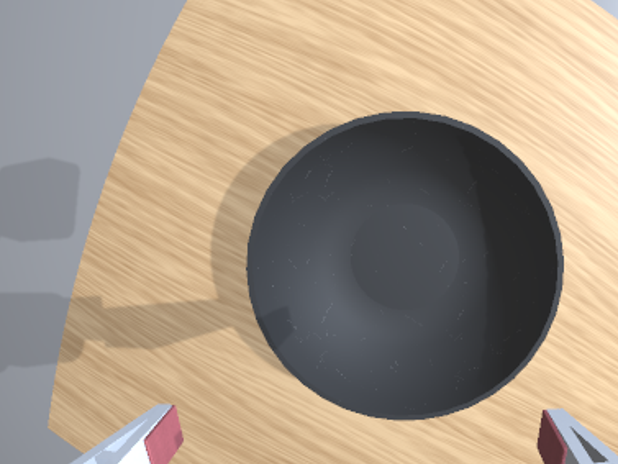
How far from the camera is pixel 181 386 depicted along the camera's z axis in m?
0.286

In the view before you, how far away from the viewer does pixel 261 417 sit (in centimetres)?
27.8

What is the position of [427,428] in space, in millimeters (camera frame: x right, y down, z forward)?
(71, 120, 258)

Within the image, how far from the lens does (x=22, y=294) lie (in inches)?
11.98

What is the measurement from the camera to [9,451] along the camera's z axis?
0.343 m

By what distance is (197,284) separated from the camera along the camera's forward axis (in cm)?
27.1

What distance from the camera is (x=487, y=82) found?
222 mm

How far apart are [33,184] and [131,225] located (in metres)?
0.091

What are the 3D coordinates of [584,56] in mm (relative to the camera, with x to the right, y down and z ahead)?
(144, -101, 209)

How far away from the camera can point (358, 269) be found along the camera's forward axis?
24.7 cm

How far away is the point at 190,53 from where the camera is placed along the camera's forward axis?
0.824ft

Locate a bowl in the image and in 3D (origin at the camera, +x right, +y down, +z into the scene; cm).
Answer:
(405, 266), at (5.1, 1.8, 24.2)
